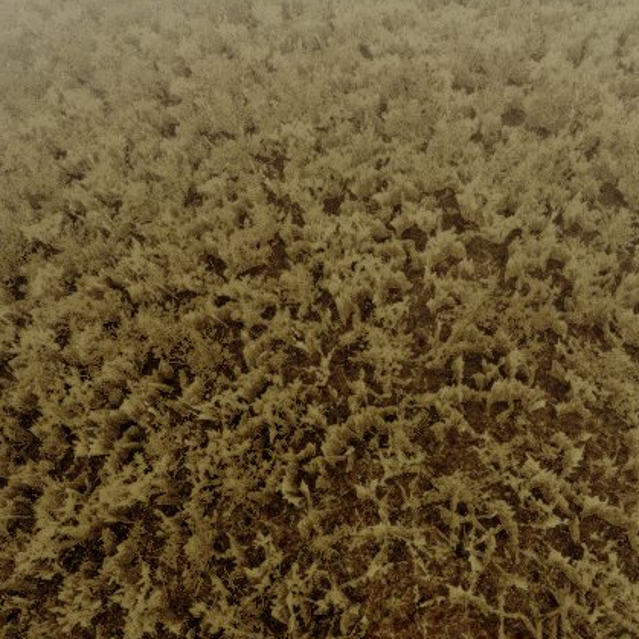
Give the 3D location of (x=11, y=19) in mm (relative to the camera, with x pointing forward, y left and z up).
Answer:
(10511, 6941, 6797)

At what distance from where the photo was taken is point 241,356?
18.4ft

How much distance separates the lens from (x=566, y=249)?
200 inches

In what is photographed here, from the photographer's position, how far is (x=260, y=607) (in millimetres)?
4283

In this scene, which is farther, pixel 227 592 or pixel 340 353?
pixel 340 353

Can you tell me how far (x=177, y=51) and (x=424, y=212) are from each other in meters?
5.67

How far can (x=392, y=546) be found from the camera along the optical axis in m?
4.42

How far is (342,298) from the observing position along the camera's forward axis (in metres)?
5.25

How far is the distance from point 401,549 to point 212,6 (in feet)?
32.7

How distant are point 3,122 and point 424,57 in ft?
23.5

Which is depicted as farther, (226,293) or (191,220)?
(191,220)

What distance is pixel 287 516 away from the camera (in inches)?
186

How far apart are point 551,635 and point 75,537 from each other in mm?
4148

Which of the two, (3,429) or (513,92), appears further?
(513,92)

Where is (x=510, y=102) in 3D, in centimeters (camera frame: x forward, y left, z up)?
(640, -261, 298)

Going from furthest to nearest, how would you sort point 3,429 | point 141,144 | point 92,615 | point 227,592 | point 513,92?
point 141,144 > point 513,92 > point 3,429 > point 92,615 > point 227,592

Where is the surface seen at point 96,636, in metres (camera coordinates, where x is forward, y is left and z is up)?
(4.42, 1.89, -2.66)

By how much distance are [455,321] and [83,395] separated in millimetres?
3960

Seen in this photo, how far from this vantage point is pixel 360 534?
4353 millimetres

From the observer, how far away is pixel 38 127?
779 centimetres

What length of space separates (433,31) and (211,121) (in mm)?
3780

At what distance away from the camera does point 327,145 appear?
6.79 meters

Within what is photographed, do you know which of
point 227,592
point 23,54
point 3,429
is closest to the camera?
point 227,592
